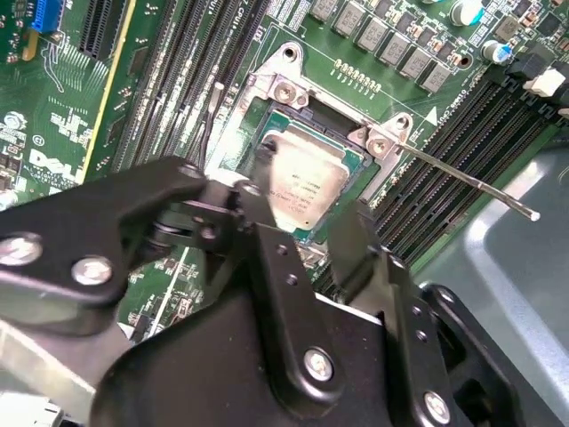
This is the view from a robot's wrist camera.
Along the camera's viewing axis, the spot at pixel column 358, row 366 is 7.6 centimeters out.
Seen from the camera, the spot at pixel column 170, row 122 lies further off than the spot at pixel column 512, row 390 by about 6.6 centimeters.
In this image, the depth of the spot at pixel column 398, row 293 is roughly 9.9 centimeters.
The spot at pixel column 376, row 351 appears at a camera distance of 8.3 centimeters.
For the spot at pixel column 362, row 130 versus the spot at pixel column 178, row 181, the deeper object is the spot at pixel column 362, row 130.
